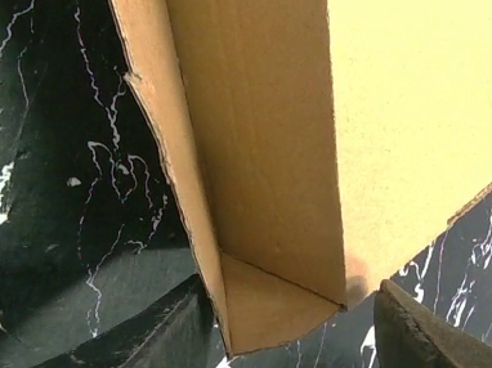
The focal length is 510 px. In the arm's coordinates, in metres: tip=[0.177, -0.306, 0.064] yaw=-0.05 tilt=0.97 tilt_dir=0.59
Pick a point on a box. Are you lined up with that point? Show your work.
Box: at (336, 70)
Going straight down, the gripper lands at: (290, 291)
Gap right in the image ≈ -0.003 m
Gap up in the image ≈ 0.063 m
Image right, in the arm's axes = (cos(yaw), sin(yaw)) = (cos(-0.05), sin(-0.05)) = (0.999, -0.050)
Image up, in the arm's axes = (-sin(yaw), cos(yaw)) = (0.050, 0.999)
Move = gap right × image right + gap up × image up = -0.003 × (0.999, -0.050) + 0.063 × (0.050, 0.999) = (0.000, 0.063) m
New position = tip + move = (0.177, -0.306) + (0.000, 0.063) = (0.177, -0.243) m
Distance to move = √(0.000² + 0.063²) = 0.063 m
Lined up (within 0.02 m)? 0.063 ≥ 0.02, so no
